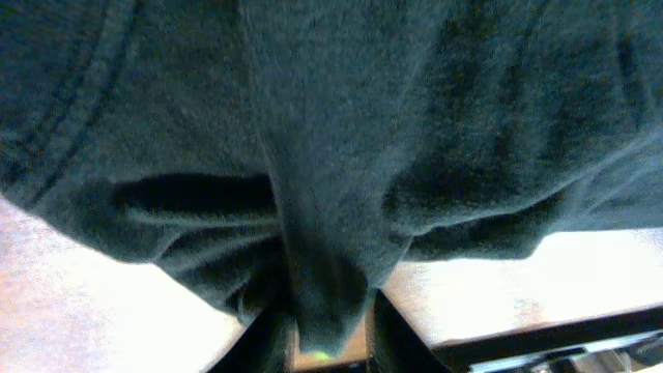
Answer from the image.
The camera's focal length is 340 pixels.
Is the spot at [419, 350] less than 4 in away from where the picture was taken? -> Yes
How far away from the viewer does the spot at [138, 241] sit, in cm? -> From the lens, the spot at [138, 241] is about 10.2 cm away.
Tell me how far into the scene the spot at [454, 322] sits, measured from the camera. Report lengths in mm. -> The z-distance from the camera to the spot at [454, 322] is 270 mm.
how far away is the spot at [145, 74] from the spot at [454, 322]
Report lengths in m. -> Between the spot at [454, 322] and the spot at [145, 74], the distance is 0.275 m.
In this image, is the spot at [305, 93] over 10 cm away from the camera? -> No
